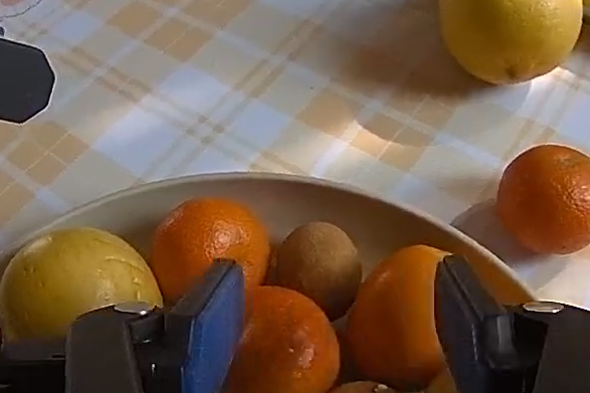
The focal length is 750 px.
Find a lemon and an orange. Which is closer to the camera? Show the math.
Lemon: pixel (511, 0), depth ≈ 26.4 cm
Orange: pixel (555, 200), depth ≈ 22.8 cm
Comparison: 22.8 < 26.4
Closer to the camera: orange
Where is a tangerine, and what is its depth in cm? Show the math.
Pixel: (203, 231)
Edge pixels: (149, 257), (266, 235)
Size in the image = √((266 − 149)² + (257 − 235)²) = 119 px
Physical size ≈ 3.4 cm
Distance from the camera = focal length × physical size / size in the image = 750 × 3.4 / 119 = 21.4 cm
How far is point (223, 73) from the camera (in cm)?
30.4
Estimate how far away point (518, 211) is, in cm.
23.5
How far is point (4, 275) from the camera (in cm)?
18.8
